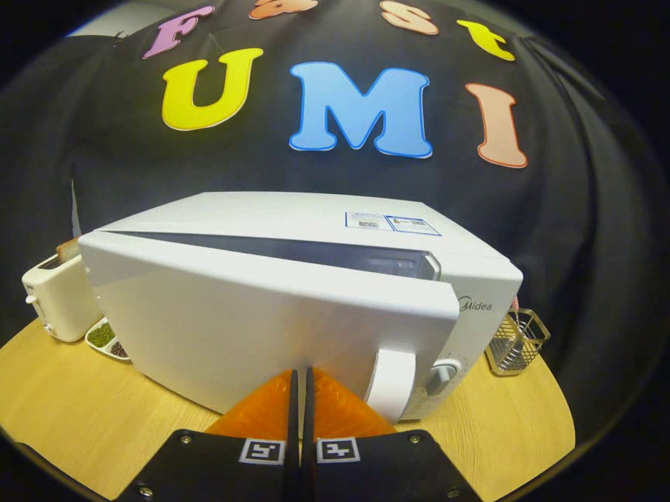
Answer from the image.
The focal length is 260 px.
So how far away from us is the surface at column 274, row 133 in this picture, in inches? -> The surface at column 274, row 133 has a depth from the camera of 21.8 in.
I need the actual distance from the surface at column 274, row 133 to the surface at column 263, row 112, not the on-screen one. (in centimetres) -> The distance separating the surface at column 274, row 133 and the surface at column 263, row 112 is roughly 7.6 cm.
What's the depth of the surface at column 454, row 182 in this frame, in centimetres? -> The surface at column 454, row 182 appears at a camera distance of 55.7 cm.
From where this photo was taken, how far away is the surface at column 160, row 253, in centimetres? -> The distance from the camera to the surface at column 160, row 253 is 13.3 cm.
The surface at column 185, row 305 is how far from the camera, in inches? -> The range from the camera to the surface at column 185, row 305 is 5.4 in.
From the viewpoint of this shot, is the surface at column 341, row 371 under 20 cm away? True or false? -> true
